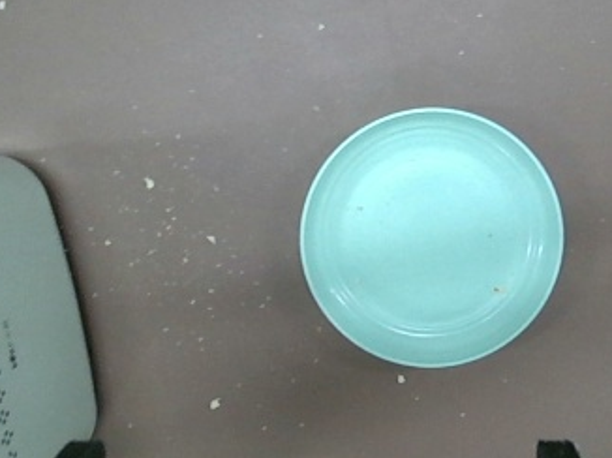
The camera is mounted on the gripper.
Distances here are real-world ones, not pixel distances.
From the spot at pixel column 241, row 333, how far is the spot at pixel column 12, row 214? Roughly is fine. 8 in
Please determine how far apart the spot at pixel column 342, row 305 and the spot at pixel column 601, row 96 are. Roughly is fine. 10 in
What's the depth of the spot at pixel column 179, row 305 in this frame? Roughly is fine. 24 in
